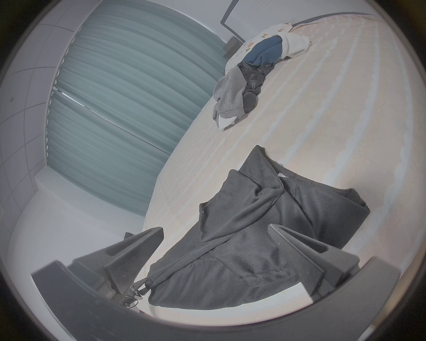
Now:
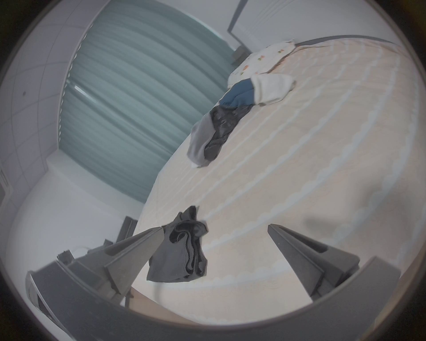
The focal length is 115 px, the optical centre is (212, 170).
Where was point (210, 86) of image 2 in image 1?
[205, 79]
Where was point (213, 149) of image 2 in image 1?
[250, 96]
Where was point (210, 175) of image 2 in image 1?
[261, 117]
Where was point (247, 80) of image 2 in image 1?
[272, 37]
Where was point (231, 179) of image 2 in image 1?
[301, 100]
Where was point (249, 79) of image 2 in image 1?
[275, 35]
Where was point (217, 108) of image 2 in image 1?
[243, 64]
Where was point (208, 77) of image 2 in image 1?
[203, 70]
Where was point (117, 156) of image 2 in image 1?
[110, 165]
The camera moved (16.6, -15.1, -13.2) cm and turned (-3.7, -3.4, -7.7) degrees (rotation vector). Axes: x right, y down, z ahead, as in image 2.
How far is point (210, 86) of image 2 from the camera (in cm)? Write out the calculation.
In image 1: (205, 79)
Lens distortion: too large to triangulate
Depth by eye ≈ 126.5 cm
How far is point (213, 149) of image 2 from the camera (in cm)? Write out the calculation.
In image 1: (250, 96)
Lens distortion: too large to triangulate
Depth by eye ≈ 41.4 cm
